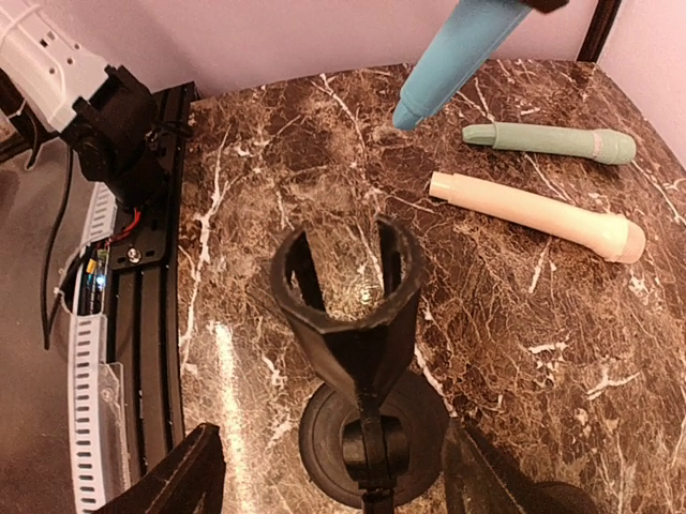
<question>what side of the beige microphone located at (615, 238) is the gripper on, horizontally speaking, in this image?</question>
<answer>left</answer>
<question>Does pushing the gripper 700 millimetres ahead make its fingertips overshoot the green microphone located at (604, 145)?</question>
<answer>yes</answer>
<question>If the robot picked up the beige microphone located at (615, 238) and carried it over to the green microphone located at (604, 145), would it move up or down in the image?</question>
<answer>up</answer>
